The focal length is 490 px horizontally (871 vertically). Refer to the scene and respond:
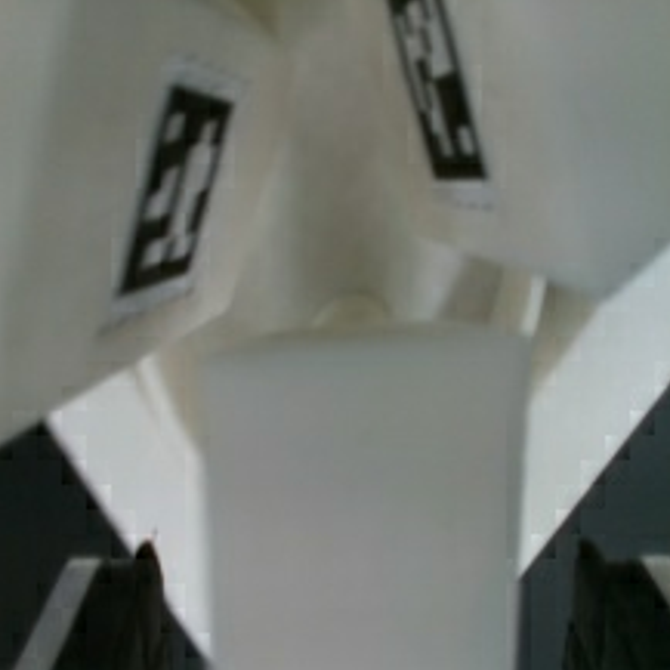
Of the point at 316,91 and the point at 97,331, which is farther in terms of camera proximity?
the point at 316,91

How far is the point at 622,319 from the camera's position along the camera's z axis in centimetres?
11.8

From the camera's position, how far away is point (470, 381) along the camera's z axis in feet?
0.18

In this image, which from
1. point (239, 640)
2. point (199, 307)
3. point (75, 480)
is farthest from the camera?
point (75, 480)

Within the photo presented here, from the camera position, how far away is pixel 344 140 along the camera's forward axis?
0.13 m

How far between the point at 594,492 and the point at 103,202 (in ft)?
0.49

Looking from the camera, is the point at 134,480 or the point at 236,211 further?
the point at 134,480

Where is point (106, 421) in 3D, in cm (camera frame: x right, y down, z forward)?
(-5.9, 1.2, 12.6)

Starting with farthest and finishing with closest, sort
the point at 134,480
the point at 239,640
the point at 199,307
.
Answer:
the point at 134,480 > the point at 199,307 > the point at 239,640

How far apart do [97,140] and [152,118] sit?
0.035 ft

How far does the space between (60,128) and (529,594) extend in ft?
0.51

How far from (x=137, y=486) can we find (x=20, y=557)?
7.0cm

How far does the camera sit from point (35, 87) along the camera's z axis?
53 millimetres

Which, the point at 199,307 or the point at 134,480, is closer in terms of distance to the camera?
the point at 199,307

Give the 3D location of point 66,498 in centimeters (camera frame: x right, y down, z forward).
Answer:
(-8.9, 3.0, 16.3)

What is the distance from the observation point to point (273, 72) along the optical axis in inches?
4.35

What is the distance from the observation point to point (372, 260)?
13.6 centimetres

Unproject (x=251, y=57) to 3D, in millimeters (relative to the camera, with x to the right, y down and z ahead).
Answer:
(-16, -31, 97)

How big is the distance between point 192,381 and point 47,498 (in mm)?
73

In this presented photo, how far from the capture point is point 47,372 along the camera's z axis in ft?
0.21

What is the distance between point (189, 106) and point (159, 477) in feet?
0.23

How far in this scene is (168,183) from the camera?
7.9 centimetres

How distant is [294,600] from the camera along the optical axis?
0.197ft
